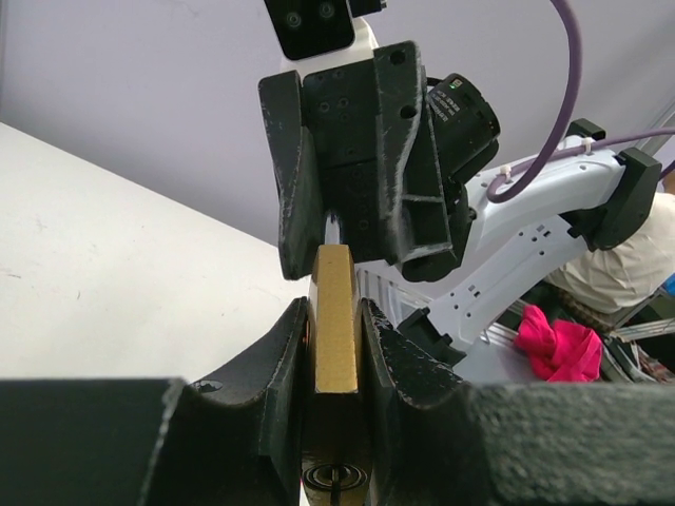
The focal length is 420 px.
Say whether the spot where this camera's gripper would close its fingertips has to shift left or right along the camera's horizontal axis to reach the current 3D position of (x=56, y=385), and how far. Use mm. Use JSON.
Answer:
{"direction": "left", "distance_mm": 22}

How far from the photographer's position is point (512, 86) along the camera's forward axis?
65.3cm

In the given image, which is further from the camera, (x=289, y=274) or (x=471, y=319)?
(x=471, y=319)

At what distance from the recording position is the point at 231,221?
0.809 metres

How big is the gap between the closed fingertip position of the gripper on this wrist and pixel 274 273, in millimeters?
569

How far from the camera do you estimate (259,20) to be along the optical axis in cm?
63.5

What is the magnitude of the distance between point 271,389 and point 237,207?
2.481ft

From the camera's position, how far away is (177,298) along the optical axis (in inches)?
21.94

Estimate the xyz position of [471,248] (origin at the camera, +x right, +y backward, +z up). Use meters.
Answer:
(0.116, -0.363, 0.010)

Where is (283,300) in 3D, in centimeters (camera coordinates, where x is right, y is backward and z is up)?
(-9.1, -66.4, -6.6)

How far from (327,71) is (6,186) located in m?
0.571

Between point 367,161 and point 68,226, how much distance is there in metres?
0.521

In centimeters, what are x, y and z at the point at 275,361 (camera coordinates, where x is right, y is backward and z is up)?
(-1.4, -8.9, -2.2)

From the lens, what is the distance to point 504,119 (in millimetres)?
679

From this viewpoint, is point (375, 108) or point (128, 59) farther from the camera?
point (128, 59)

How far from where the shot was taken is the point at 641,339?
2.708 meters

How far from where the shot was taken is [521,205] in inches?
14.71

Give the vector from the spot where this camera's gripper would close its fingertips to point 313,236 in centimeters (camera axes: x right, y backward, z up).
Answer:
(-1.0, -3.3, 2.7)

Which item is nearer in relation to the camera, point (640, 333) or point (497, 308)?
point (497, 308)

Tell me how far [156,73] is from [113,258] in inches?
12.84

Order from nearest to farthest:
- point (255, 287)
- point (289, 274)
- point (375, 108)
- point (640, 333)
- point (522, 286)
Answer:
point (289, 274) < point (375, 108) < point (522, 286) < point (255, 287) < point (640, 333)

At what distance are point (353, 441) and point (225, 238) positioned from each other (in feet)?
2.157

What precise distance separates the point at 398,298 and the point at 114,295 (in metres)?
0.519

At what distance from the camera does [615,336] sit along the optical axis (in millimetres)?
2483

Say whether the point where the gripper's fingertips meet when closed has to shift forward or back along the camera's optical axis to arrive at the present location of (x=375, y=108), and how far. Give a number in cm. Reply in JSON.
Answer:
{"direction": "forward", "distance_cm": 6.4}

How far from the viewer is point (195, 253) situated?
25.50 inches

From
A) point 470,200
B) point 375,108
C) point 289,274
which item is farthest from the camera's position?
point 470,200
